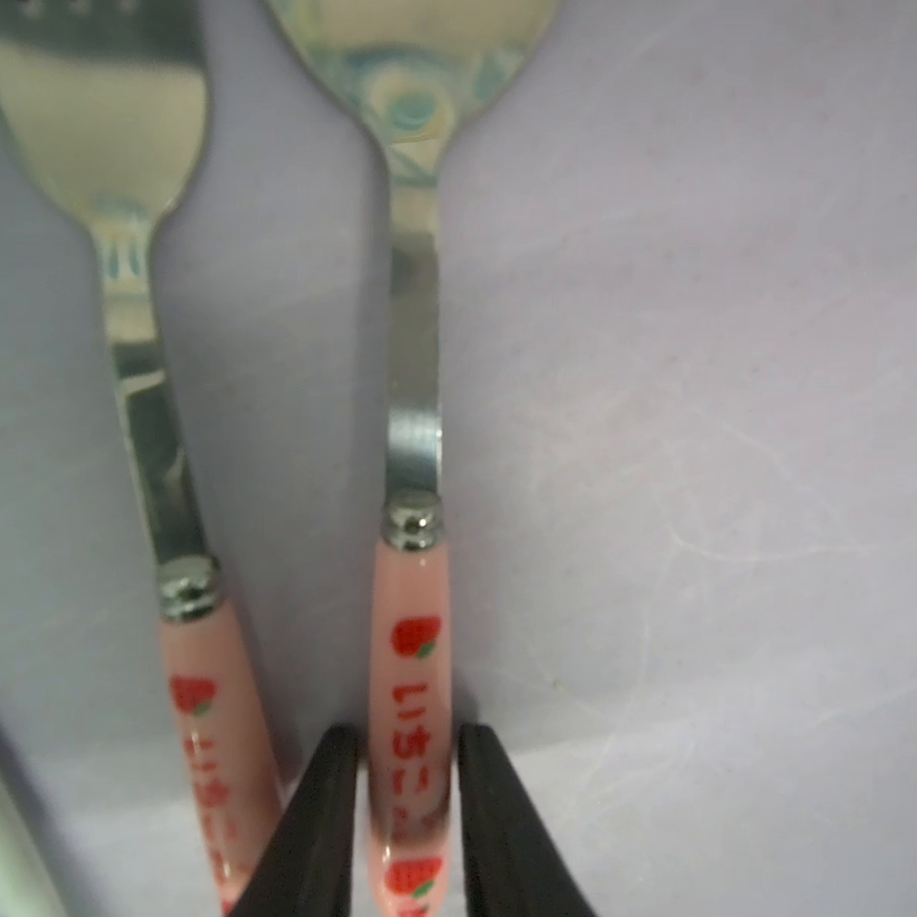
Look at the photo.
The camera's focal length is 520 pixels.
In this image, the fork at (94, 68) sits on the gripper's left.
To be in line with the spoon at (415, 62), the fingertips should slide 0.001 m right.
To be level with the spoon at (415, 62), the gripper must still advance 0.008 m.
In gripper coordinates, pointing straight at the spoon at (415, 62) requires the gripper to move up.
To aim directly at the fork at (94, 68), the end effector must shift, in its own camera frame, up.
